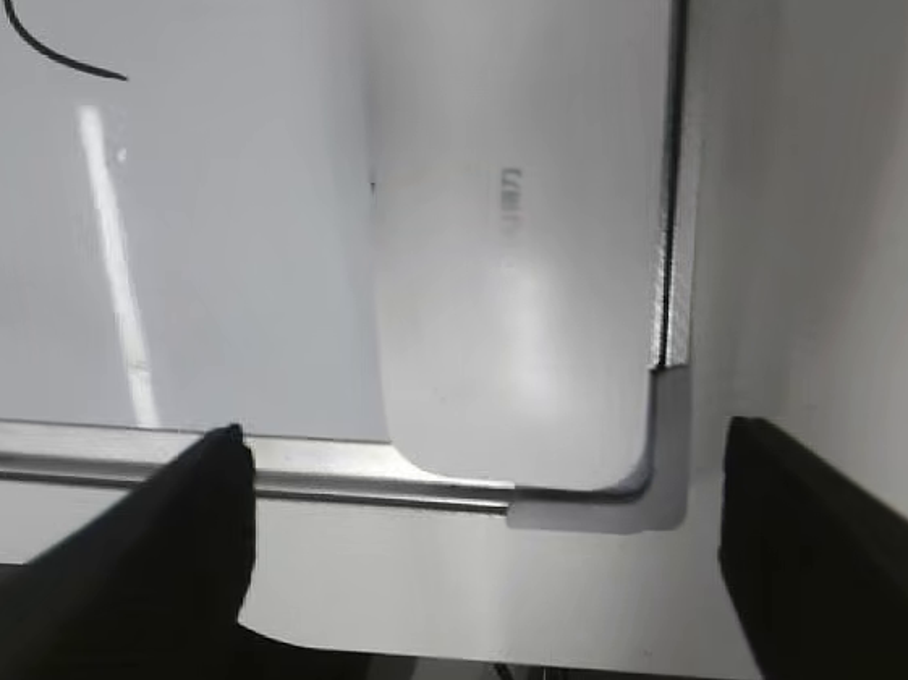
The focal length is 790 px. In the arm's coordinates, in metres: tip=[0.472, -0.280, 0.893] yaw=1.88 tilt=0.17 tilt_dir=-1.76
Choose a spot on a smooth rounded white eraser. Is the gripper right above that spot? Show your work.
Smooth rounded white eraser: pixel (513, 225)
Where the gripper would land: (519, 333)
Gap right in the image: about -0.002 m
Gap up in the image: about 0.024 m
Image right, in the arm's axes = (cos(yaw), sin(yaw)) = (cos(1.88), sin(1.88)) = (-0.304, 0.953)
Image up, in the arm's axes = (-sin(yaw), cos(yaw)) = (-0.953, -0.304)
Move = gap right * image right + gap up * image up = -0.002 * (-0.304, 0.953) + 0.024 * (-0.953, -0.304) = (-0.022, -0.009) m
Target = tip + move = (0.472, -0.280) + (-0.022, -0.009) = (0.450, -0.289) m
Distance to move = sqrt((-0.022)^2 + (-0.009)^2) = 0.024 m
Lined up (within 0.02 m)? 0.024 >= 0.02, so no
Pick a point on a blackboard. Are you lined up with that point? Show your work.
Blackboard: pixel (182, 243)
Where the gripper would land: (519, 333)
Gap right in the image: about -0.094 m
Gap up in the image: about 0.007 m
Image right, in the arm's axes = (cos(yaw), sin(yaw)) = (cos(1.88), sin(1.88)) = (-0.304, 0.953)
Image up, in the arm's axes = (-sin(yaw), cos(yaw)) = (-0.953, -0.304)
Move = gap right * image right + gap up * image up = -0.094 * (-0.304, 0.953) + 0.007 * (-0.953, -0.304) = (0.022, -0.092) m
Target = tip + move = (0.472, -0.280) + (0.022, -0.092) = (0.494, -0.372) m
Distance to move = sqrt(0.022^2 + (-0.092)^2) = 0.095 m
Lined up (within 0.02 m)? 0.095 >= 0.02, so no
